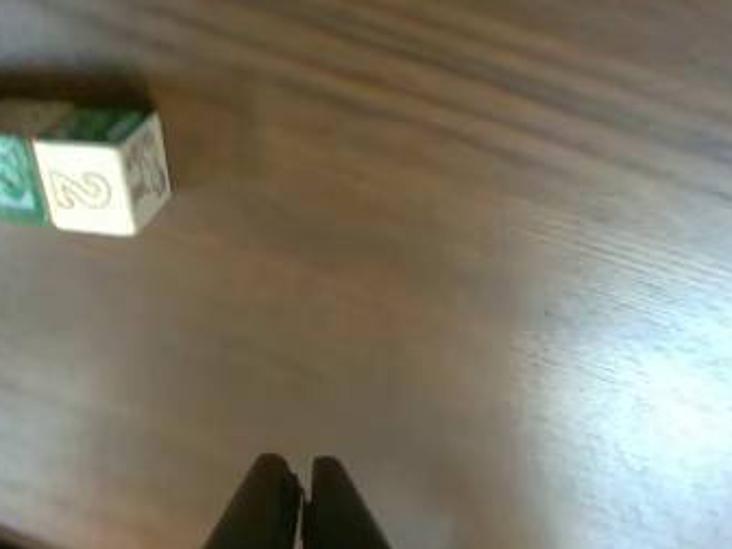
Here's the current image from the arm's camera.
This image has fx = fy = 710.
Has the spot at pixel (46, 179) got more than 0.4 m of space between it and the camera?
nope
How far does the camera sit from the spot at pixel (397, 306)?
0.249 m
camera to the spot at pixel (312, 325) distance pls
0.261 m
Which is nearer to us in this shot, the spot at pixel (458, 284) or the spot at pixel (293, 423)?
the spot at pixel (458, 284)
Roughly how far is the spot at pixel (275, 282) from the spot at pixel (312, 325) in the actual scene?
0.022 m
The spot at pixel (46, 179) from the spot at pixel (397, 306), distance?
0.123 m
